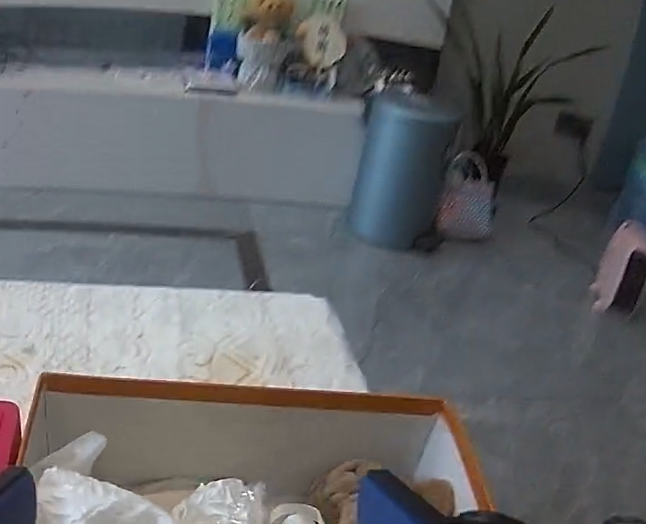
Q: Give me the depth of the spot at pixel (x=6, y=336). A rough figure will do. Tell me briefly.
A: Depth: 0.6m.
Q: How far does the camera sit from the spot at pixel (x=398, y=158)? A rough figure will do. Tell me briefly.
A: Roughly 1.7m from the viewpoint.
Q: is there a blue bin here
Answer yes or no.
A: Yes
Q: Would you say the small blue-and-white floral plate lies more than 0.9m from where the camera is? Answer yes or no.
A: I can't find the small blue-and-white floral plate in this picture.
Q: Give the 3D distance separating the spot at pixel (x=81, y=251) and the brown plush toy at (x=340, y=487). A rough figure will do. Tell me briefly.
A: Straight line: 1.3m.
